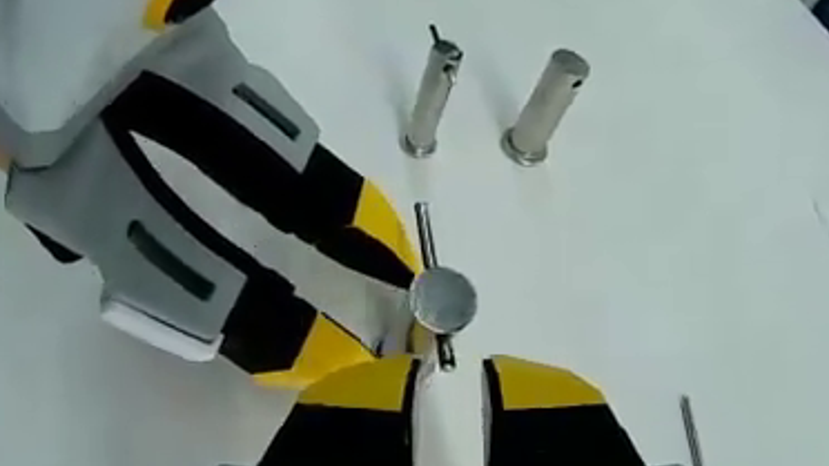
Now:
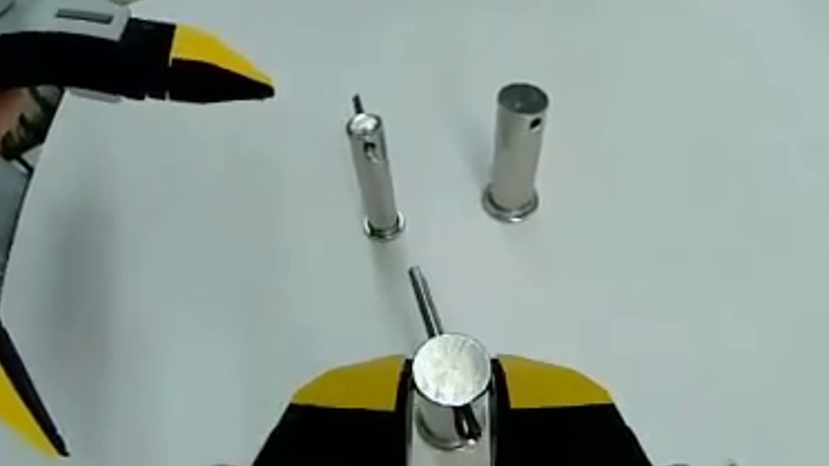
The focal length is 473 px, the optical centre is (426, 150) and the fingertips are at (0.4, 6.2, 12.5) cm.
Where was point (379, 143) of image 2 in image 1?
[455, 69]
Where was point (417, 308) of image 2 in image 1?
[418, 240]
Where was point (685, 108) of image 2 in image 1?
[666, 111]
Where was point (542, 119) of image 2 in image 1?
[581, 82]
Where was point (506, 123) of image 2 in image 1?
[551, 79]
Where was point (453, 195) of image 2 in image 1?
[476, 130]
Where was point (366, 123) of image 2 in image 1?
[453, 50]
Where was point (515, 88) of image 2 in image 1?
[564, 52]
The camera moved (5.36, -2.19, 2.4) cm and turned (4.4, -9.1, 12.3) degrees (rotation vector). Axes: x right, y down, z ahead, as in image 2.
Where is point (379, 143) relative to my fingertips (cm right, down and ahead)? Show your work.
Match in image 1: (455, 69)
Lens distortion: small
With the camera's turn undone = (455, 69) rotated by (-4.4, 9.1, -12.3) degrees = (516, 92)
Shift in x = 516 - 379 = 137 px
Pixels from centre = 516 - 426 = 90 px
Depth = (focal length · move right - pixels from centre · move ahead) / shift = (473 · 5.36 - 90 · 2.4) / 137 = (2535.28 - 216) / 137 = 2319.28 / 137 = 16.9 cm
Right of the camera = (x - centre x) · depth / focal length = (379 - 426) · 16.9 / 473 = -1.7 cm
Down from the camera = (y - centre y) · depth / focal length = (143 - 150) · 16.9 / 473 = -0.3 cm
Offset = (right, down, depth) - fingertips = (-1.7, -0.3, 16.9) - (0.4, 6.2, 12.5) = (-2.1, -6.5, 4.4) cm
Between the fingers? no
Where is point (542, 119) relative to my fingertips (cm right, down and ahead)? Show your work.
Match in image 1: (581, 82)
Lens distortion: small
With the camera's turn undone = (581, 82) rotated by (-4.4, 9.1, -12.3) degrees = (651, 74)
Shift in x = 651 - 542 = 109 px
Pixels from centre = 651 - 426 = 225 px
Depth = (focal length · move right - pixels from centre · move ahead) / shift = (473 · 5.36 - 225 · 2.4) / 109 = (2535.28 - 540) / 109 = 1995.28 / 109 = 18.3 cm
Right of the camera = (x - centre x) · depth / focal length = (542 - 426) · 18.3 / 473 = 4.5 cm
Down from the camera = (y - centre y) · depth / focal length = (119 - 150) · 18.3 / 473 = -1.2 cm
Offset = (right, down, depth) - fingertips = (4.5, -1.2, 18.3) - (0.4, 6.2, 12.5) = (4.1, -7.4, 5.8) cm
Between the fingers? no
